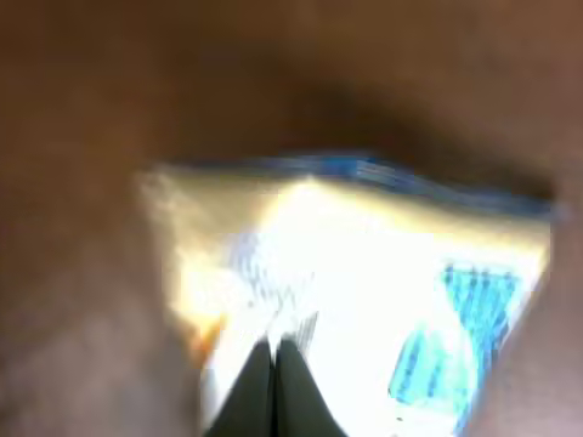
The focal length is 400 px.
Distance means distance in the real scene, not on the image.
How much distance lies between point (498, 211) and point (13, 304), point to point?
They're about 246 mm apart.
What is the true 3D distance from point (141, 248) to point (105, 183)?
Looks like 35 mm.
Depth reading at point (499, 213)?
Estimated at 141 mm.
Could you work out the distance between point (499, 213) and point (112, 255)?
I get 170 mm.
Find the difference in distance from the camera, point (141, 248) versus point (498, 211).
44 mm, approximately.
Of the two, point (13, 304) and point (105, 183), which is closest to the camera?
Point (105, 183).
